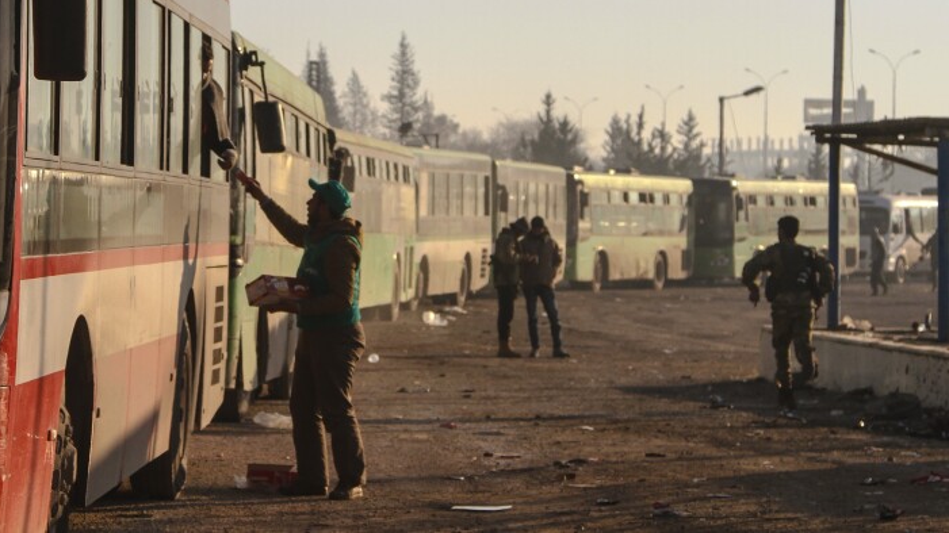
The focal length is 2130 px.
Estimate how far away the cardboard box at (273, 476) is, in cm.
1348.4
